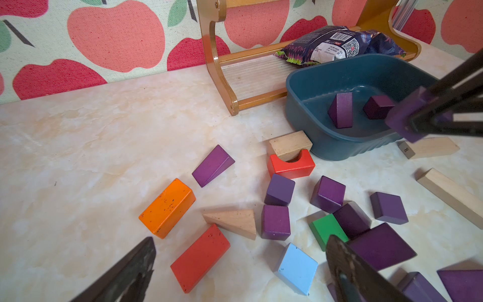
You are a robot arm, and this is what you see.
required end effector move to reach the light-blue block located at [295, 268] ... 2.2 inches right / 3.3 inches down / 1.3 inches forward
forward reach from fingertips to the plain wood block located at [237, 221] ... 2.8 inches
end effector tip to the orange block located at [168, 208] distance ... 5.3 inches
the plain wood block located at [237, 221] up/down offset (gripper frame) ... 2.7 inches down
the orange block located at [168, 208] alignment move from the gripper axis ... 3.2 inches left / 2.4 inches down
